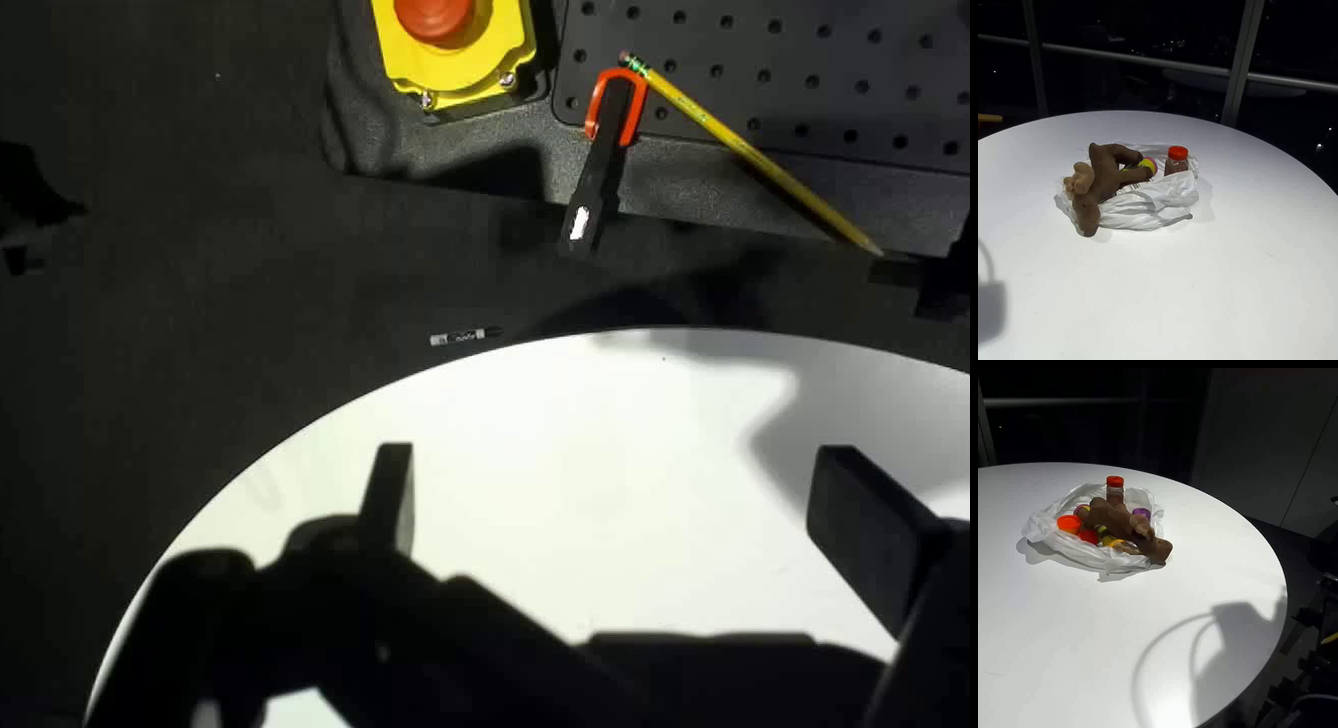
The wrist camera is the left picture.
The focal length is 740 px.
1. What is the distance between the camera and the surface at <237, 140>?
It's roughly 1161 mm from the lens.
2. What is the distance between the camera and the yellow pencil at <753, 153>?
It's roughly 417 mm from the lens.
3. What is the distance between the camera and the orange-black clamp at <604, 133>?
It's roughly 419 mm from the lens.
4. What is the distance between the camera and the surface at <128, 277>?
It's roughly 1246 mm from the lens.
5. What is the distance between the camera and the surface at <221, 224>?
It's roughly 1192 mm from the lens.
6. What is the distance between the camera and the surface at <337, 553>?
It's roughly 112 mm from the lens.
